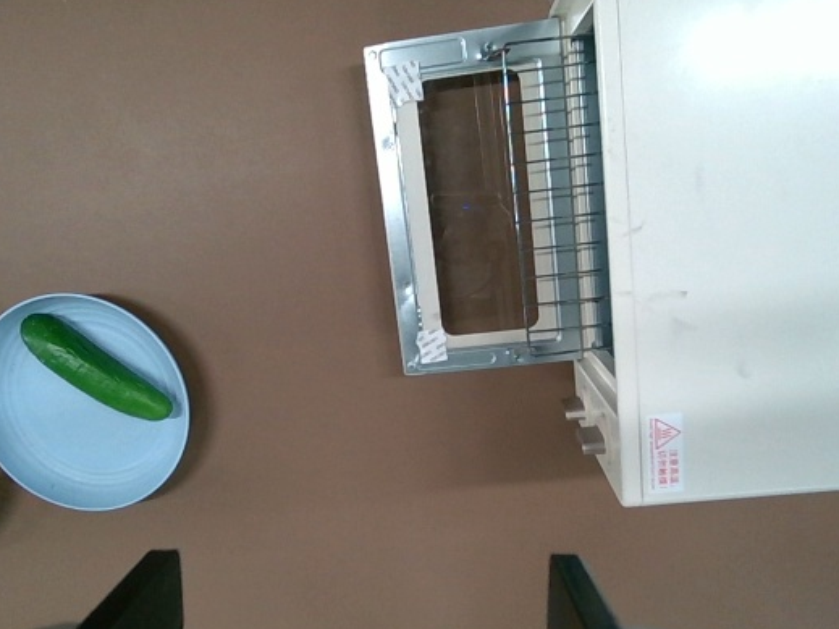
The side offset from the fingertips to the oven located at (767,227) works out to 22 cm to the right.
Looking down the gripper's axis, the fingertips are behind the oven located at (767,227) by 23 cm.
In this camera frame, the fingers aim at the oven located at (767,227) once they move up.
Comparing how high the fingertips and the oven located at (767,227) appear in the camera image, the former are lower.
